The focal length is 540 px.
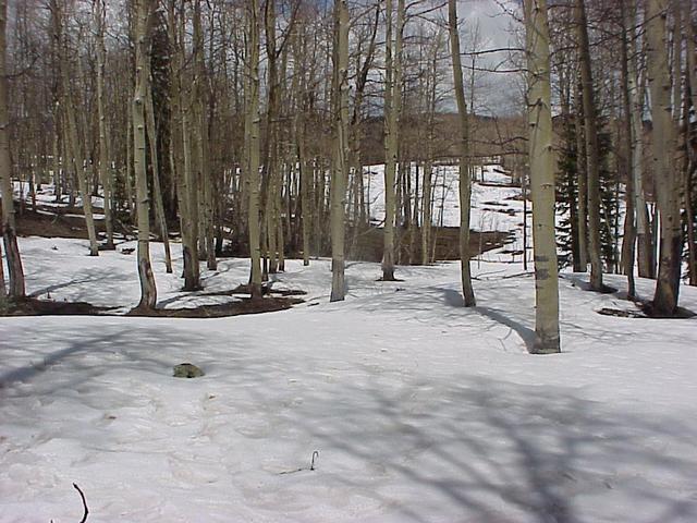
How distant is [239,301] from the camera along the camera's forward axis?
12781 millimetres

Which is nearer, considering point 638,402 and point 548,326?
point 638,402

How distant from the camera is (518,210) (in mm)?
44781

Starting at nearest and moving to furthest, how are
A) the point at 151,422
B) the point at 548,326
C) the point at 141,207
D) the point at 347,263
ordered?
the point at 151,422, the point at 548,326, the point at 141,207, the point at 347,263

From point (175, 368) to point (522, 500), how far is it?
266 centimetres

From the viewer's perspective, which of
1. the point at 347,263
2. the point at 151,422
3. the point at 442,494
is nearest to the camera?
the point at 442,494

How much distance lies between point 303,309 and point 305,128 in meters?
12.0

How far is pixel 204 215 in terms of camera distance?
17.3 meters

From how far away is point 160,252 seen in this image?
20.3m

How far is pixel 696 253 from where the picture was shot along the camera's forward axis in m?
15.5

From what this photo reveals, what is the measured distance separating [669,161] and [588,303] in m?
2.60

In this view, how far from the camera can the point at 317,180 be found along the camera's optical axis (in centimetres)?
2566

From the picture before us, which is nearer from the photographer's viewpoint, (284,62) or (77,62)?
(284,62)

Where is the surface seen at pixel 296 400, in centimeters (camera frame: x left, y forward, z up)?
(35, 372, -95)

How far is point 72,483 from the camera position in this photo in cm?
249

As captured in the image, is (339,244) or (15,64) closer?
(339,244)

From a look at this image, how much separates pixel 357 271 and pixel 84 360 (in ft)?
45.6

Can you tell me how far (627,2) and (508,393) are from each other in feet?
31.3

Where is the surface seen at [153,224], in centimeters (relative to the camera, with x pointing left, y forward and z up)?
(997, 2770, 186)

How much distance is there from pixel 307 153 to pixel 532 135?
14806 mm

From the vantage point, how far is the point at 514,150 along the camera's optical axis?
7.39 metres

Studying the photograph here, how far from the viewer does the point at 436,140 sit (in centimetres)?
2494

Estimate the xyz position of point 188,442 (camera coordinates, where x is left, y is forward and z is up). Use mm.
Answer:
(899, 3061, -1022)
